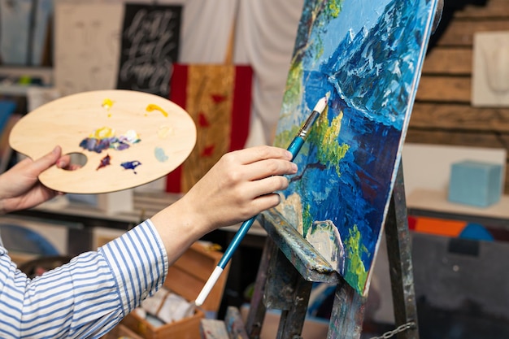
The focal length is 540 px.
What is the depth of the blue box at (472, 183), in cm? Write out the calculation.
Endpoints: (448, 185), (502, 185)
Real span ≈ 24.3 cm
Span in pixels = 502 - 448 = 54 px
Depth = focal length · real span / span in pixels = 540 · 24.3 / 54 = 243.0 cm
